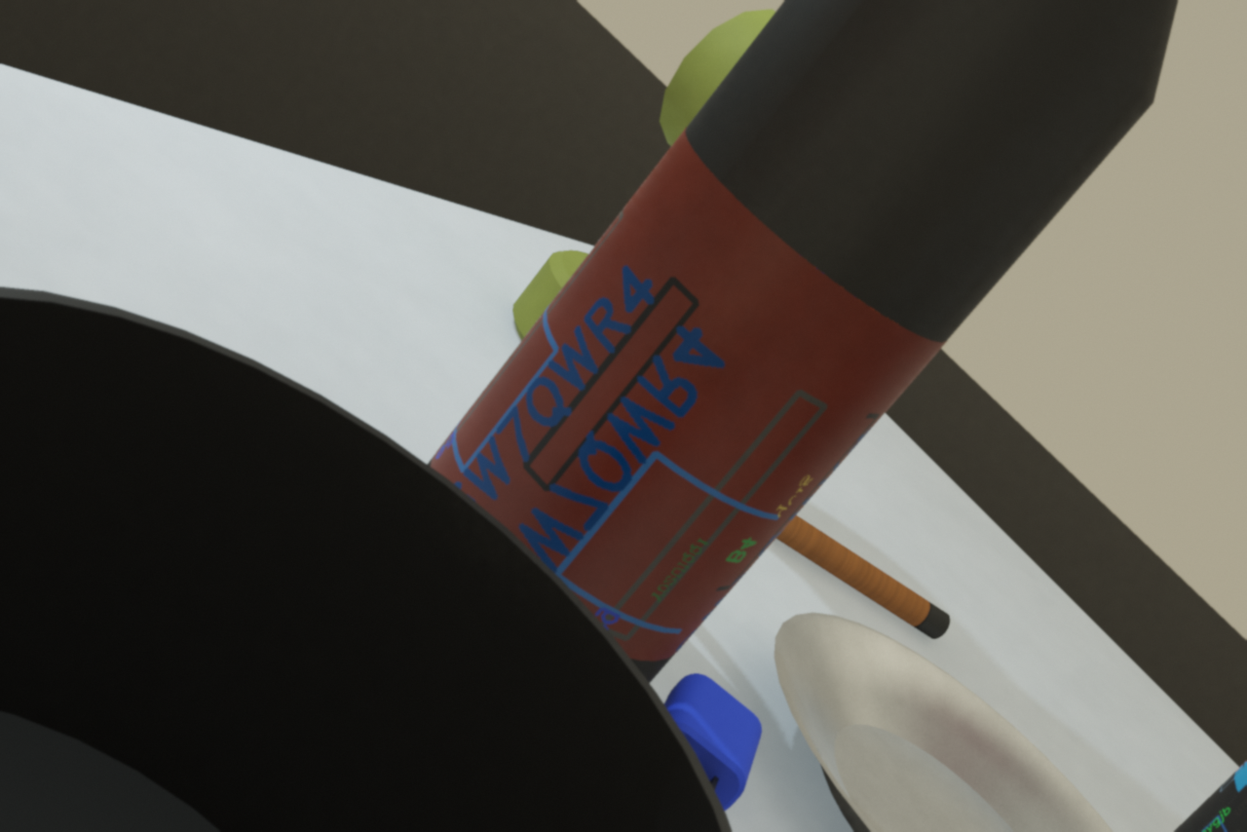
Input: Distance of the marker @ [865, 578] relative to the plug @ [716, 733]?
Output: 0.256 m
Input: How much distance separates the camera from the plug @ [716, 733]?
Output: 0.517 m
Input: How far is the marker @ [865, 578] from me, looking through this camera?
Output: 0.760 m
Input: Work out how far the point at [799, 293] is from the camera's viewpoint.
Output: 0.421 m
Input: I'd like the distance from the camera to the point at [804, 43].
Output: 0.420 m
